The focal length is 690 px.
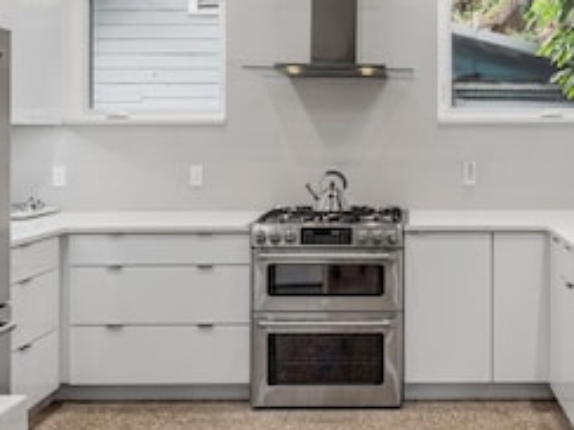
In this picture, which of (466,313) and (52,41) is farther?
(52,41)

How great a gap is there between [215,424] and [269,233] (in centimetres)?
85

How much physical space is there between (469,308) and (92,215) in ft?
6.53

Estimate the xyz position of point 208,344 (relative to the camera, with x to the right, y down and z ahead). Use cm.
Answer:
(-33, 58, 342)

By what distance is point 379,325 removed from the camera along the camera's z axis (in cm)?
322

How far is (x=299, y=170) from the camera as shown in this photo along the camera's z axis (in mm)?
3748

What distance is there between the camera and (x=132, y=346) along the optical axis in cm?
349

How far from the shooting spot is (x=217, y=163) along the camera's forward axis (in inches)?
151

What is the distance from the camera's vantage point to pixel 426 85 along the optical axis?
3562mm

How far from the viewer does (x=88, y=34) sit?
402 centimetres

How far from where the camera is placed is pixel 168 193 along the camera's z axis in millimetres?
3898

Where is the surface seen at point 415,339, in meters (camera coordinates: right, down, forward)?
(0.61, 0.57, 3.24)

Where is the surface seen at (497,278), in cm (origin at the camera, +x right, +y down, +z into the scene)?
(98, 29, 315)

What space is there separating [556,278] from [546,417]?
62cm

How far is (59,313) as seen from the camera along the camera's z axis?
11.5ft

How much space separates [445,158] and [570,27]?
1.00 meters

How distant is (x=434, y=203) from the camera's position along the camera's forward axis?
11.9 ft

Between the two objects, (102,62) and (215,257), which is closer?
(215,257)

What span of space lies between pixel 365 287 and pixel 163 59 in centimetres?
175

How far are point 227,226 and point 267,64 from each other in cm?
91
